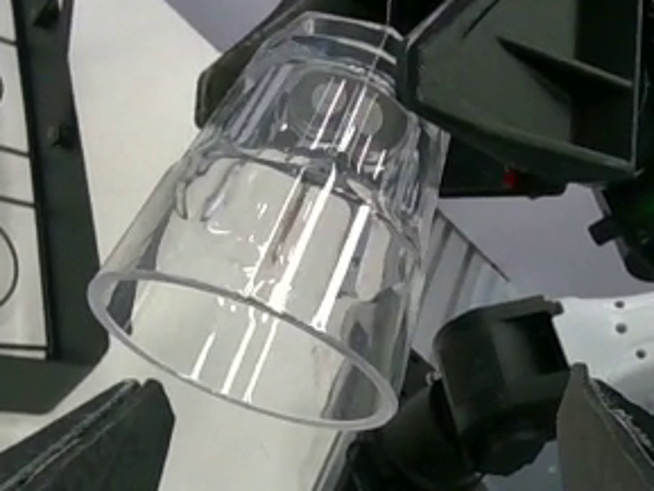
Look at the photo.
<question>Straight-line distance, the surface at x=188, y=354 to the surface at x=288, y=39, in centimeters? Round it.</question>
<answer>The direct distance between the surface at x=188, y=354 and the surface at x=288, y=39 works out to 7 cm.</answer>
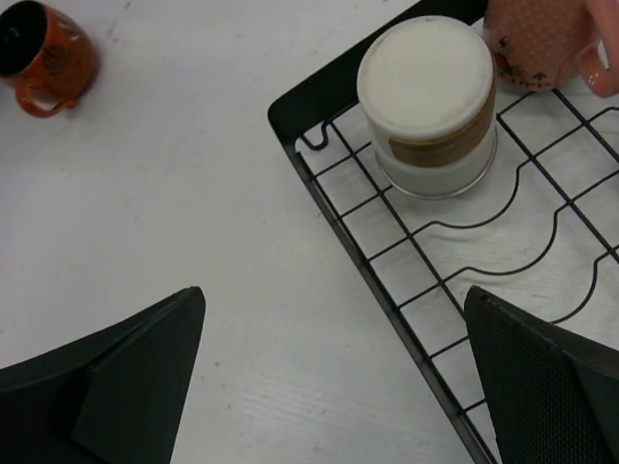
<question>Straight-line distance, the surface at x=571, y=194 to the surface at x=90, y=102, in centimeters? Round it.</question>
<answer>The direct distance between the surface at x=571, y=194 and the surface at x=90, y=102 works out to 41 cm.</answer>
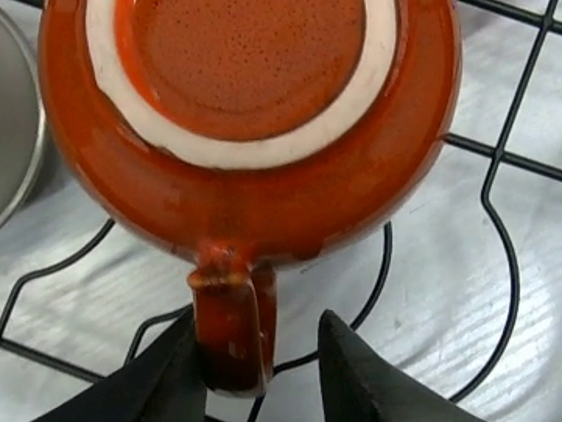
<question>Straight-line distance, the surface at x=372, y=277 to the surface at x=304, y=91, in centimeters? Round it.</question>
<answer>The direct distance between the surface at x=372, y=277 and the surface at x=304, y=91 works out to 9 cm.</answer>
